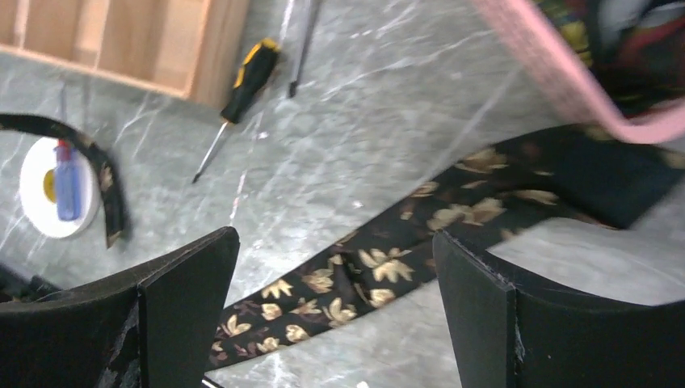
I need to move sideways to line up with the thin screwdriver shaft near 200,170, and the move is fourteen centimetres to the left.
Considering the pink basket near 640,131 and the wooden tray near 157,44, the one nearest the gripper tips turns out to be the pink basket.
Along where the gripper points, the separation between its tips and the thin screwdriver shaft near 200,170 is sixteen centimetres.
